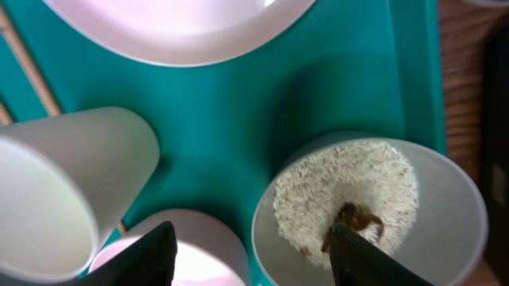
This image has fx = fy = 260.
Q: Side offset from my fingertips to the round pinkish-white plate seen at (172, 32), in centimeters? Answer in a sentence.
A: Compared with the fingertips, the round pinkish-white plate seen at (172, 32) sits off to the side by 4.7 cm to the left.
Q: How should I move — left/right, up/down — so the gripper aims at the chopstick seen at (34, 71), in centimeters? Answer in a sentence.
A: To face the chopstick seen at (34, 71) head-on, the hand should translate 14.8 cm to the left and 4.2 cm up.
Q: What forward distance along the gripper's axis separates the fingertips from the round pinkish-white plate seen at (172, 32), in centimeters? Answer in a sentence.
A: The fingertips would come level with the round pinkish-white plate seen at (172, 32) after a forward move of 9.0 cm.
